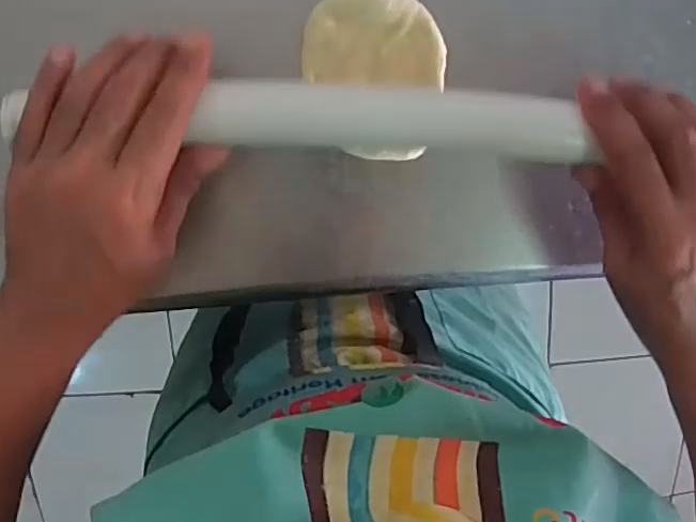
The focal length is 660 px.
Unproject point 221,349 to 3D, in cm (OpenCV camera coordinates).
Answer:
(-9.3, 6.5, 47.7)

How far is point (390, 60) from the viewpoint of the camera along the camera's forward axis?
363mm

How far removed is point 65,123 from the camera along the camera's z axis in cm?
27.9

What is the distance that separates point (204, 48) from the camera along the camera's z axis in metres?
0.296

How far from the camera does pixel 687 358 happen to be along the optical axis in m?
0.309

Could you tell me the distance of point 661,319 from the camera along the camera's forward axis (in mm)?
313

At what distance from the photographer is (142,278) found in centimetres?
30.1

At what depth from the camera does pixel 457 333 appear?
0.514 metres

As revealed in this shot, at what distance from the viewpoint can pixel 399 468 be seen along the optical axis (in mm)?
286

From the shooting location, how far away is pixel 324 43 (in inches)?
14.23
